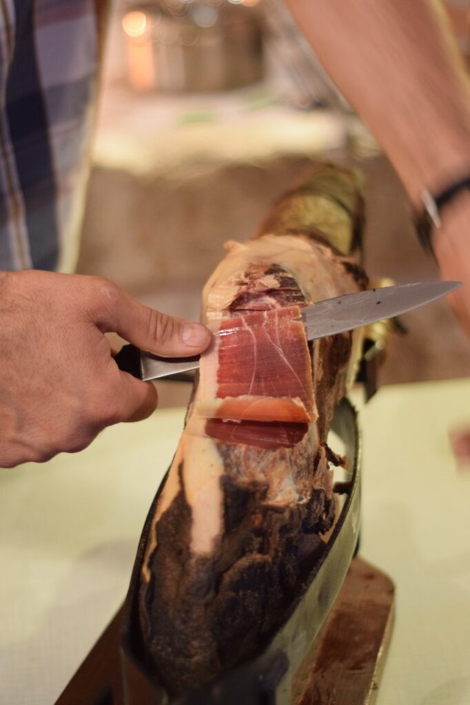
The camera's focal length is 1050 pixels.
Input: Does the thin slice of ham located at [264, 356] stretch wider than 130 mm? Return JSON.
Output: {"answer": false}
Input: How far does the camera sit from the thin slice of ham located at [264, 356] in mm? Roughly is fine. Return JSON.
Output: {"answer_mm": 607}
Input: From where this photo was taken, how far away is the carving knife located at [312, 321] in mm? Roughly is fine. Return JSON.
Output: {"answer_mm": 623}
